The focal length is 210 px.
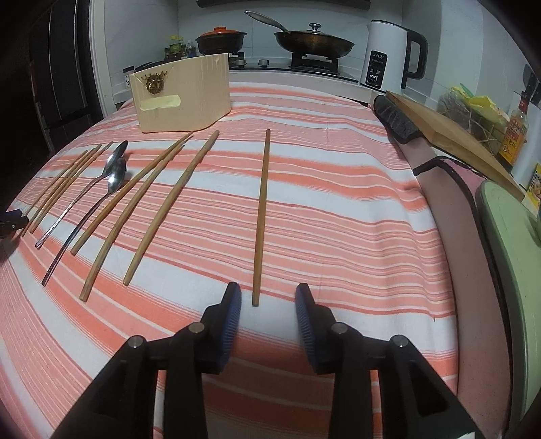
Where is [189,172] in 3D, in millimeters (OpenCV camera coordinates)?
(-84, -67, 209)

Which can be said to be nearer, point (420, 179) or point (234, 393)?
point (234, 393)

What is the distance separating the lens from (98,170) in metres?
0.237

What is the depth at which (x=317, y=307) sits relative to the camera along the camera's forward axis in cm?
9.6

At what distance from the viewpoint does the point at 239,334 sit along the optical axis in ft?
0.363

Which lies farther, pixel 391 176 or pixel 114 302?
pixel 391 176

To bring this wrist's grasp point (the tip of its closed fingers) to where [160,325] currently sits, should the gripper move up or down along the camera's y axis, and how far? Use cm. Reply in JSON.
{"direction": "down", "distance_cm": 2.2}

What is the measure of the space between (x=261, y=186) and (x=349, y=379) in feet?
0.573

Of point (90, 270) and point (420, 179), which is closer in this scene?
point (90, 270)

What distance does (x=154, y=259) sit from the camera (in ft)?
0.467

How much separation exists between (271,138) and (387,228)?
0.191 meters

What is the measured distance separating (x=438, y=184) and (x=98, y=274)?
1.043 ft

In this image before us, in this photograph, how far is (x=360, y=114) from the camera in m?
0.364

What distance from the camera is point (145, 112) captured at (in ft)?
0.916

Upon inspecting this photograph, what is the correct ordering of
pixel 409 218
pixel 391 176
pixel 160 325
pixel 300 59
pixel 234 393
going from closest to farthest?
1. pixel 234 393
2. pixel 160 325
3. pixel 409 218
4. pixel 391 176
5. pixel 300 59

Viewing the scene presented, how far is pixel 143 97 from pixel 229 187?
26.7 cm

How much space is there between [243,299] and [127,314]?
85 mm

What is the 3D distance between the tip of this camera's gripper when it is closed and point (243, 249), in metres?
0.037

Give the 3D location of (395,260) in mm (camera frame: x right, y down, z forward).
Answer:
(98, 21, 135)

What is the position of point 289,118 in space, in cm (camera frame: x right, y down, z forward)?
(4.0, -20.4, 32.5)

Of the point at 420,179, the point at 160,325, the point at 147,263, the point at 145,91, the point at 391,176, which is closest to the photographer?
the point at 160,325

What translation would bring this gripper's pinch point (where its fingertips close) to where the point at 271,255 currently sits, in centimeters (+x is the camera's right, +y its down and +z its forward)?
(0.2, -2.1, 1.6)

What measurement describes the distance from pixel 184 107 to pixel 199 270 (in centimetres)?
27.1

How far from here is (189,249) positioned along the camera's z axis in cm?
14.9

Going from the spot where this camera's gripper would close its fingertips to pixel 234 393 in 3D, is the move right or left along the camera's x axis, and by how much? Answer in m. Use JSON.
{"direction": "left", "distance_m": 0.019}

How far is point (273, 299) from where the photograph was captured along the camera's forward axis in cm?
12.5

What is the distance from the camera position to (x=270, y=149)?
0.797ft
